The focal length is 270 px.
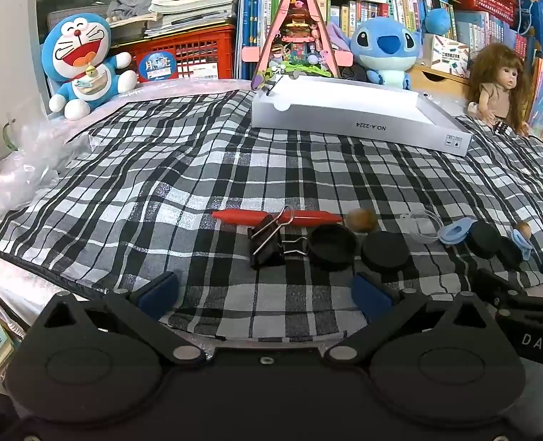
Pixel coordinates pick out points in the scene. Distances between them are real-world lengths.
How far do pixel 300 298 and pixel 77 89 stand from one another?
1.951ft

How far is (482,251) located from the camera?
0.16 metres

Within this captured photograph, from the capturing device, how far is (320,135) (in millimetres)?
304

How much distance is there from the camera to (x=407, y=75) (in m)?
0.45

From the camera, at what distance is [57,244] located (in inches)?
6.29

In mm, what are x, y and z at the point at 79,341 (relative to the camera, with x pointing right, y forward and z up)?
(-51, 52, -33)

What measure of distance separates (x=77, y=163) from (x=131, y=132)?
0.301 ft

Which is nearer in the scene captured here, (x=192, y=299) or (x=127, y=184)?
(x=192, y=299)

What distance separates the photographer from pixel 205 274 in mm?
157

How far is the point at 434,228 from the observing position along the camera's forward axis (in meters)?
0.18

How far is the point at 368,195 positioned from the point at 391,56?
380mm

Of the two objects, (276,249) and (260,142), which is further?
(260,142)

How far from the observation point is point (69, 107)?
393 millimetres

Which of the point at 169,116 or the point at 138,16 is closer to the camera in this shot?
the point at 169,116

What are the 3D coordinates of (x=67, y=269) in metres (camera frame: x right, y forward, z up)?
(-0.144, 0.145, -0.036)

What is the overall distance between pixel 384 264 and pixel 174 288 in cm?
12.3

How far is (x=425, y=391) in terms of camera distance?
1.61 inches

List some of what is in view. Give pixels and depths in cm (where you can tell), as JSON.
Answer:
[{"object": "brown nut", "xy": [362, 218], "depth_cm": 18.4}, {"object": "red pen", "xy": [309, 218], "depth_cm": 18.5}, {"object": "Doraemon plush", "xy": [83, 64], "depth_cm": 37.7}, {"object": "black binder clip", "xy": [268, 244], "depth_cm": 15.8}, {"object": "clear lid", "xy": [422, 225]}, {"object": "white open box", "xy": [358, 123], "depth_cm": 28.9}]
